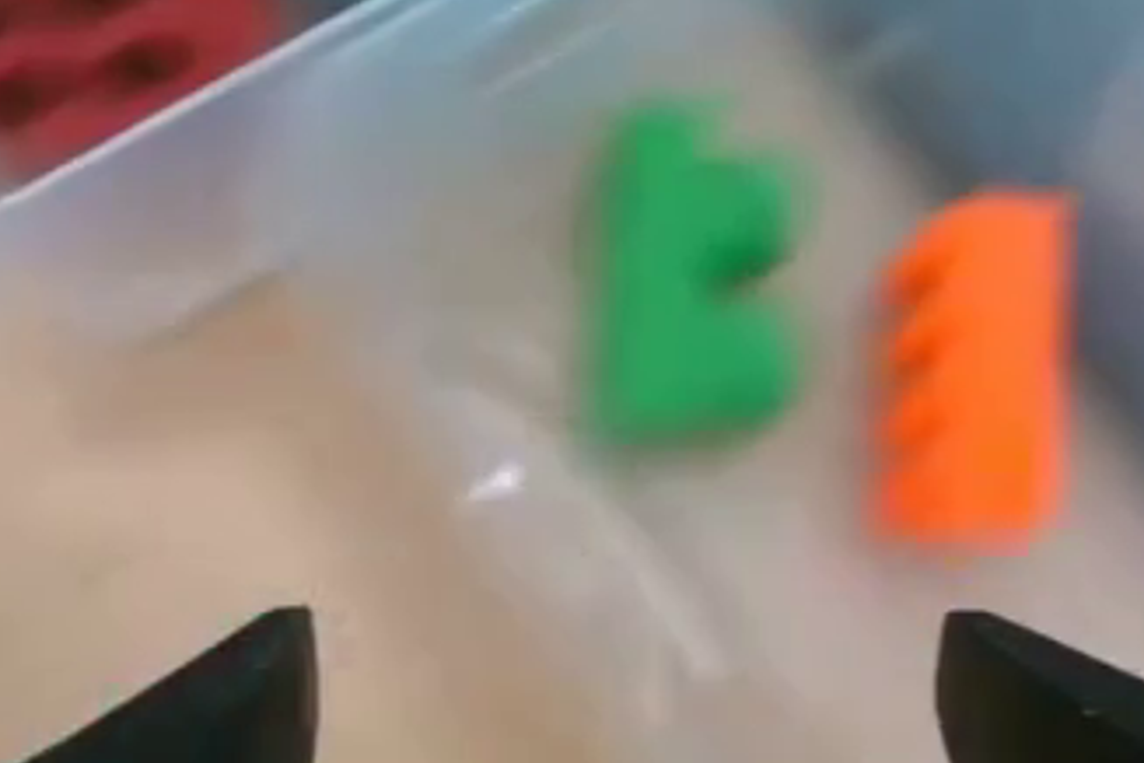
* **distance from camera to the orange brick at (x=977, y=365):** 23.6 centimetres
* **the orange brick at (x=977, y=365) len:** 7.5 centimetres
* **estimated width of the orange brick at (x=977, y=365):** 4.1 centimetres
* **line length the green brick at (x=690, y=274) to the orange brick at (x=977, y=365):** 6.3 centimetres
